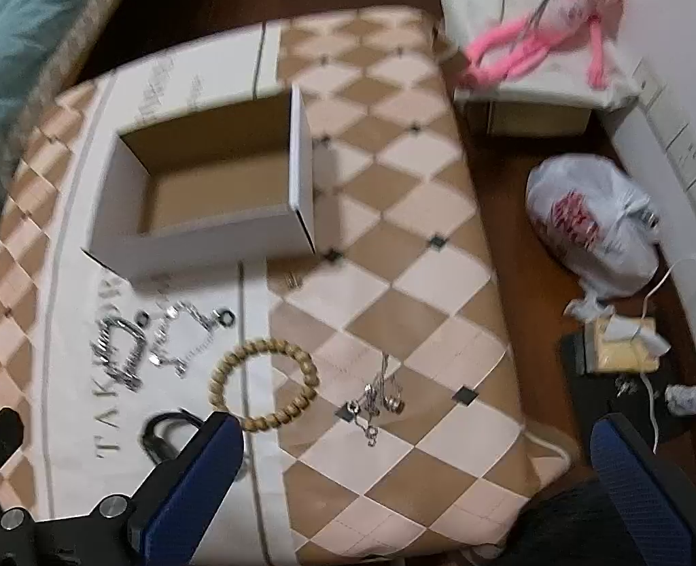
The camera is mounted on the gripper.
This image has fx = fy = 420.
Operator: is the open white cardboard box seen at (202, 239) behind the plastic bag seen at (597, 229) depth-wise
Reply YES or NO.
Robot: NO.
Operator: Is the pink plush toy seen at (542, 18) more in the foreground than the power strip seen at (692, 168)? Reply YES or NO.
Robot: NO.
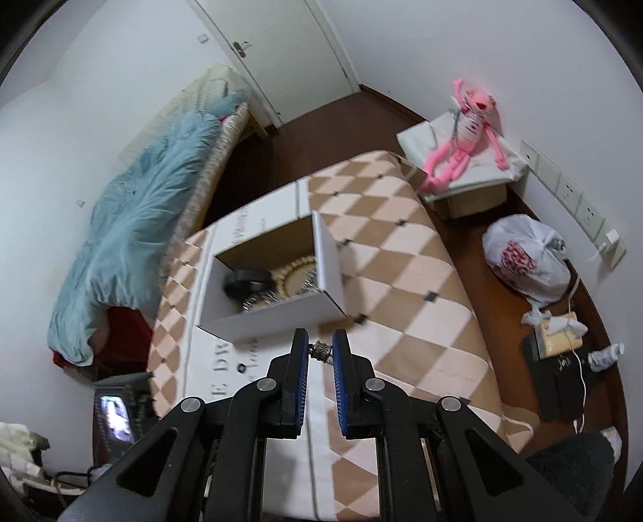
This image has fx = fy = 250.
Operator: is the spot at pixel (400, 274) behind the spot at pixel (320, 151) depth-wise
Reply YES or NO.
Robot: NO.
Operator: Is the spot at pixel (371, 396) more in the foreground than the spot at pixel (111, 234)? Reply YES or NO.
Robot: YES.
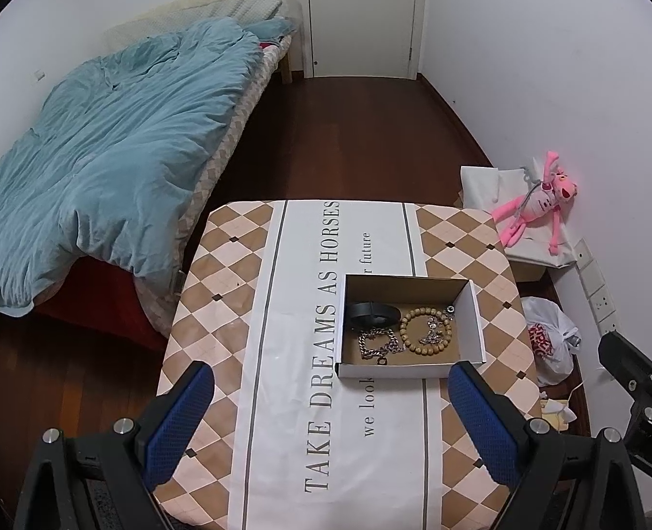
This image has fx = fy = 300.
Operator: is the blue duvet seen at (100, 162) behind the shallow cardboard box seen at (470, 322) depth-wise
Reply YES or NO.
Robot: YES.
Operator: Is the spot at pixel (221, 44) more in the foreground than the checked cloth seen at (229, 288)? Reply YES or NO.
Robot: NO.
